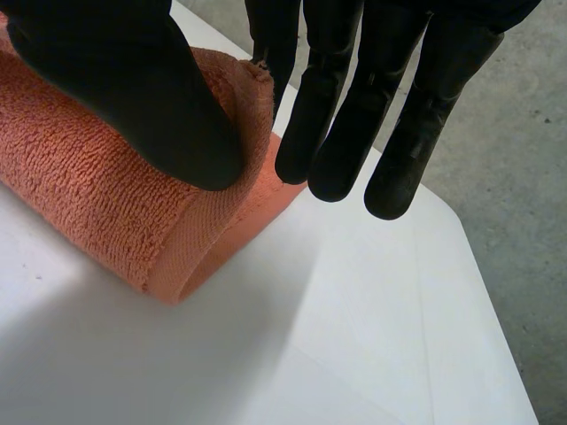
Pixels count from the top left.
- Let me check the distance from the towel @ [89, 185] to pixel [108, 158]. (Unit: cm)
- It comes to 1.3 cm.
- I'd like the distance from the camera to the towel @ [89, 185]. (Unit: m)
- About 0.135 m from the camera.
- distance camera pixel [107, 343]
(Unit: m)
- Its depth is about 0.137 m.
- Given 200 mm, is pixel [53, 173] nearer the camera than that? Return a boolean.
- true
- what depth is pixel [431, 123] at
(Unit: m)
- Looks like 0.113 m.
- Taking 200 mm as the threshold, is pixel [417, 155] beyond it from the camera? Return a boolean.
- false
